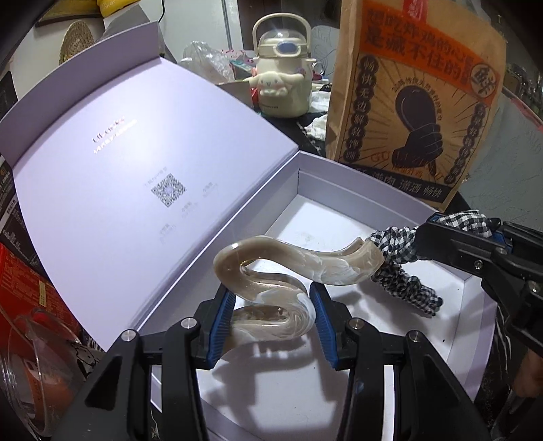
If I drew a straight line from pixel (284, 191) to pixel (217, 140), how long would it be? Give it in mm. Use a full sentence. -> Measured in 3D, the distance from pixel (284, 191) to pixel (217, 140) is 76 millimetres.
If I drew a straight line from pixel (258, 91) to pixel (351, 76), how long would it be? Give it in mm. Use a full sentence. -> Measured in 3D, the distance from pixel (258, 91) to pixel (351, 76) is 222 millimetres.
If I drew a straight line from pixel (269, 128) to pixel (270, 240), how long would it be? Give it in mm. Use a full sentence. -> Measured in 3D, the distance from pixel (269, 128) to pixel (270, 240) is 122 millimetres.
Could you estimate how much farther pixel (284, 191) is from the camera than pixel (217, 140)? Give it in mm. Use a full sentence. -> Relative to the camera, pixel (284, 191) is deeper than pixel (217, 140) by 39 millimetres.
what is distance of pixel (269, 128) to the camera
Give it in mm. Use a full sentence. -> From the viewpoint of this photo, pixel (269, 128) is 174 millimetres away.
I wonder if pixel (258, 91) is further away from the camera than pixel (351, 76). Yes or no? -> yes
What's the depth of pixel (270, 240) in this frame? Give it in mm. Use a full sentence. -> The camera sees pixel (270, 240) at a depth of 101 millimetres.
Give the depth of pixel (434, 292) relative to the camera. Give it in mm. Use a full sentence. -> Measured from the camera, pixel (434, 292) is 130 millimetres away.
